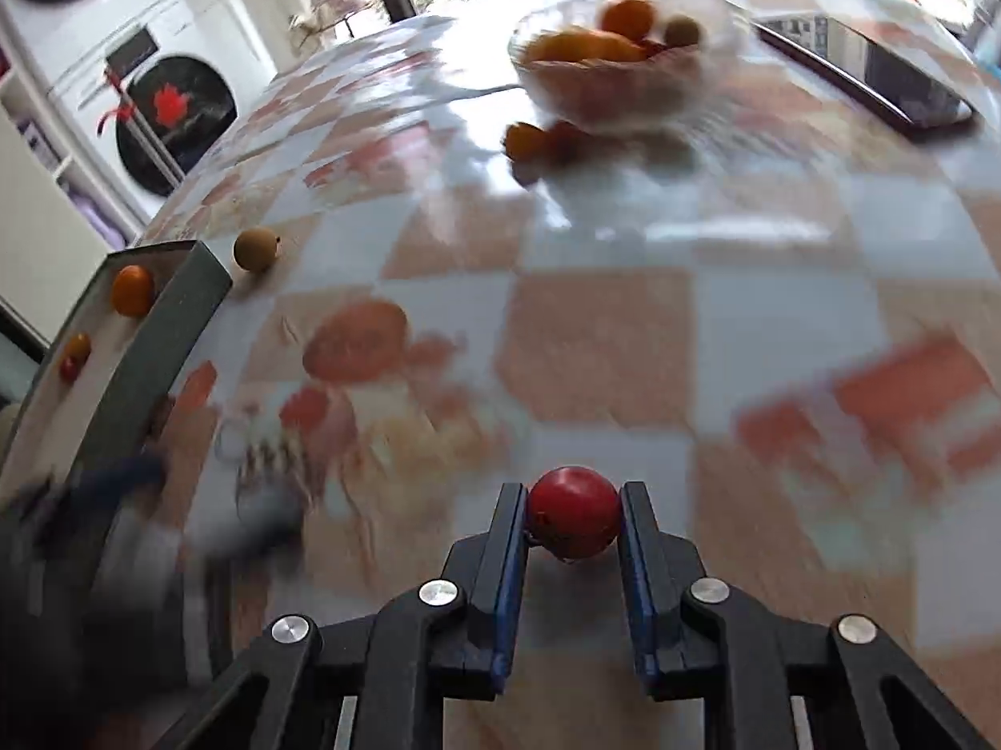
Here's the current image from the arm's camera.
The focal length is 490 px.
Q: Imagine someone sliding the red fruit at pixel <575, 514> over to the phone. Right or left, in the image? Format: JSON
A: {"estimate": "right"}
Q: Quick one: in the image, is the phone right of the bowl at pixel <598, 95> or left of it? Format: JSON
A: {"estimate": "right"}
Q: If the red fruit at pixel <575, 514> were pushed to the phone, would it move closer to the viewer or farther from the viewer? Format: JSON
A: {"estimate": "farther"}
